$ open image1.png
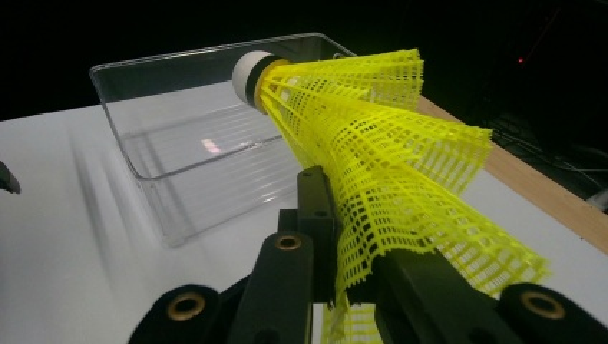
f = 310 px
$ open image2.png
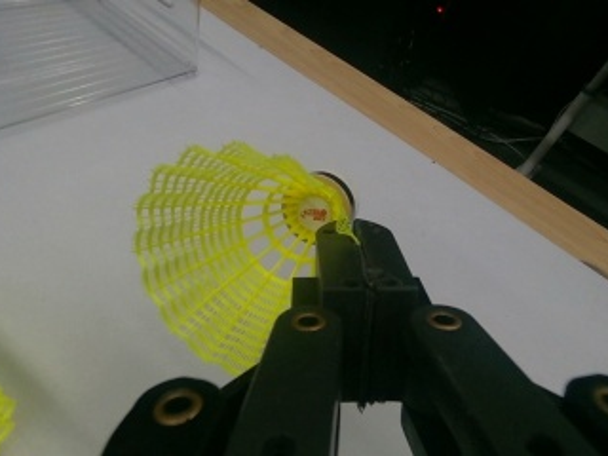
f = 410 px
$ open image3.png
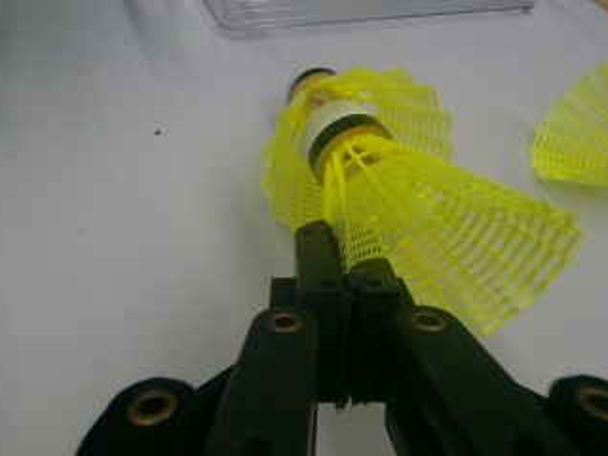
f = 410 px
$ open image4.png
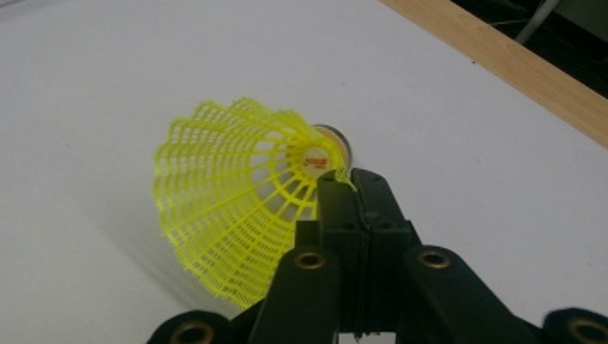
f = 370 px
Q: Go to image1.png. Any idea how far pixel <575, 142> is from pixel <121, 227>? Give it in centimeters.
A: Around 193.5 centimeters, point to point.
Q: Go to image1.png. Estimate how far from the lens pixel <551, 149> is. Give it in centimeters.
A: Roughly 151.8 centimeters from the viewpoint.
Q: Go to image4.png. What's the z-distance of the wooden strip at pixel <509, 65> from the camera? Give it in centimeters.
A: I'd estimate 28.1 centimeters.
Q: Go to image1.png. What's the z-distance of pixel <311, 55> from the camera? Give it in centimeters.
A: 41.1 centimeters, roughly.
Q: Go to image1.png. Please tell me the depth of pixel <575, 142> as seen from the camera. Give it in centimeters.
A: 149.5 centimeters from the camera.
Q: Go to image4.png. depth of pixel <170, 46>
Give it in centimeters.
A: 19.2 centimeters, roughly.
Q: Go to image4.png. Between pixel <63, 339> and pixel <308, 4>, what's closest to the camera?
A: Pixel <63, 339>, by the look of it.
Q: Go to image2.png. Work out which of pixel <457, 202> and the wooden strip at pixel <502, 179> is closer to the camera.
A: It's pixel <457, 202>.
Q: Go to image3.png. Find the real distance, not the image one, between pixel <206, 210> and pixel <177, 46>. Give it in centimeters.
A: approx 10.6 centimeters
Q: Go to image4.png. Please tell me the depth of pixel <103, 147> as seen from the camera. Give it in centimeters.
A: 15.3 centimeters or so.
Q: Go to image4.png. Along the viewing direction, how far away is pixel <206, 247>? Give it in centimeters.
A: 12.0 centimeters or so.
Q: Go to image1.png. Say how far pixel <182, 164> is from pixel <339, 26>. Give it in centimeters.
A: It comes to 101.6 centimeters.
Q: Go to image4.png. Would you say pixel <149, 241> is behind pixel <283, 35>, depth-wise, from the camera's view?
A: no
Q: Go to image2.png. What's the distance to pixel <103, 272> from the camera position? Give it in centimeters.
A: Somewhere near 20.5 centimeters.
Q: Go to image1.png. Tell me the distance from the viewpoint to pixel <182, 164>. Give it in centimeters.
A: It's about 30.3 centimeters away.
